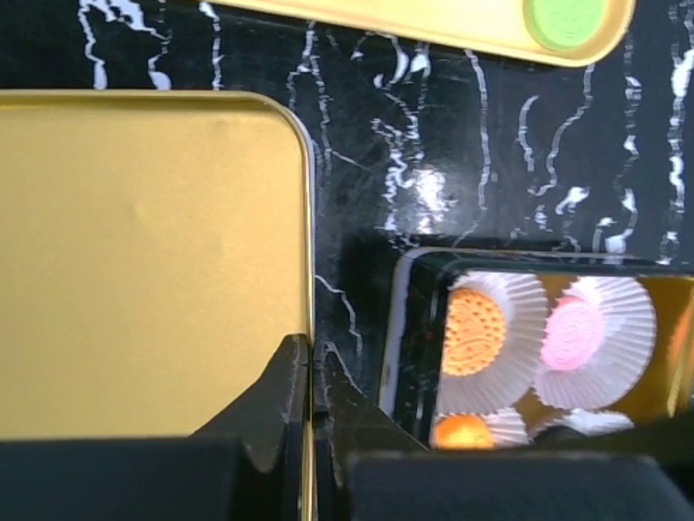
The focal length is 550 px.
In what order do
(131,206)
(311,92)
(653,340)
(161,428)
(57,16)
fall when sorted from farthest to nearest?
(653,340), (311,92), (57,16), (161,428), (131,206)

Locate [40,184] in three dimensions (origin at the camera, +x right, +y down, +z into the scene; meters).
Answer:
(-0.078, -0.019, 0.135)

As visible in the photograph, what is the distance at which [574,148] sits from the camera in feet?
1.06

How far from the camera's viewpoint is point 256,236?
133 millimetres

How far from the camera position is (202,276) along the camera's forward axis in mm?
138

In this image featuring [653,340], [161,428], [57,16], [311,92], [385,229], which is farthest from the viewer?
[653,340]

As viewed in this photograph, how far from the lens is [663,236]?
1.185ft

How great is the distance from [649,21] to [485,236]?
15.5cm

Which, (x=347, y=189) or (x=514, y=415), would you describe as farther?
(x=514, y=415)

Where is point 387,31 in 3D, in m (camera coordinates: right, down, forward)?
(0.019, -0.107, 0.262)

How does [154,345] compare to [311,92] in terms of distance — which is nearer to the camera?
[154,345]

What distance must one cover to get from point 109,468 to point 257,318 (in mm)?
108

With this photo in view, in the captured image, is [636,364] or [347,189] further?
[636,364]

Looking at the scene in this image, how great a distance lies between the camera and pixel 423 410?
0.870 ft

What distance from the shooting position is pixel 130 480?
0.103 ft

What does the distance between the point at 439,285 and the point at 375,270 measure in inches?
1.83

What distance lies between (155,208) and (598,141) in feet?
0.92

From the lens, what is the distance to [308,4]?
0.25m

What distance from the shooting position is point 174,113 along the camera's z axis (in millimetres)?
129

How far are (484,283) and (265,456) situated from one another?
0.25m

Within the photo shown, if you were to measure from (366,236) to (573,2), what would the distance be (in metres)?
0.16

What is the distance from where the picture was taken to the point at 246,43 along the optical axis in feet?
0.82

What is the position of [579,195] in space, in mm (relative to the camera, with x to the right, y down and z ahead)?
(136, -38, 331)
